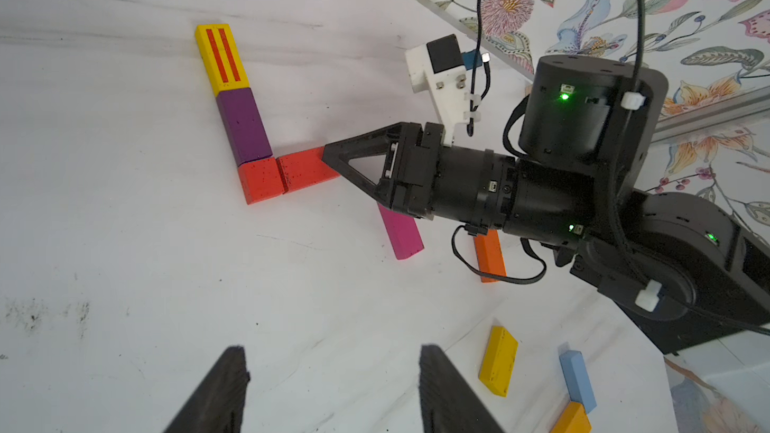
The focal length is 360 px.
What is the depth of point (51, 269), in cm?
21.9
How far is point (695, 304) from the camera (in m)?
0.185
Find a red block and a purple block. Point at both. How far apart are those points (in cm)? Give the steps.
Red block: at (305, 171), depth: about 31.4 cm
Purple block: at (238, 109), depth: about 29.7 cm
Gap across the image: about 7.2 cm
Depth gap = 31.4 - 29.7 = 1.7 cm
Total distance = sqrt(gap across the image^2 + depth gap^2) = sqrt(7.2^2 + 1.7^2) = 7.4 cm
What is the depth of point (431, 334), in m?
0.357
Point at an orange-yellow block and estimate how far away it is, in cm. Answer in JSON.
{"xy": [573, 426], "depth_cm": 40.9}
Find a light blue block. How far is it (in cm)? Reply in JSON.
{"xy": [573, 365], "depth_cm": 44.0}
